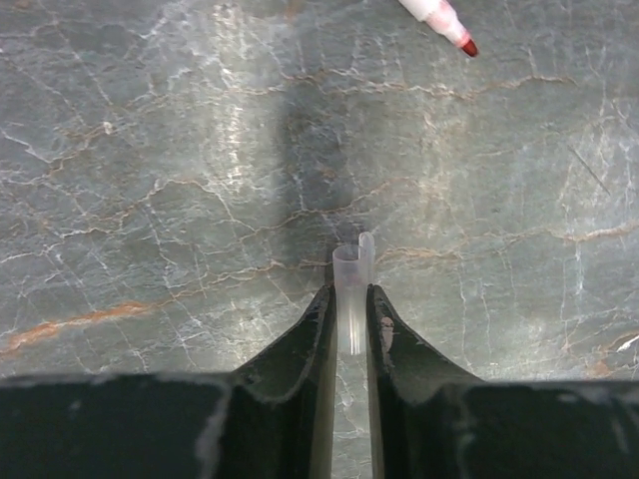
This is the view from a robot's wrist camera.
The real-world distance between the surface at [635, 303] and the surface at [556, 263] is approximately 4.3 centimeters.
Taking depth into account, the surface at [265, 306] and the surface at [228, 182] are 4.9 centimeters apart.
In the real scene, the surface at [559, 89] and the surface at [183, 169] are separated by 11.4 centimeters, point to point.
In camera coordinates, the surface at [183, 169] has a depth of 13.3 centimeters.
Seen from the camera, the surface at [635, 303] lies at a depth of 15.9 centimeters.
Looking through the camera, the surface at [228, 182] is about 13.4 centimeters away.
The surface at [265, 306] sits 15.8 centimeters from the camera.
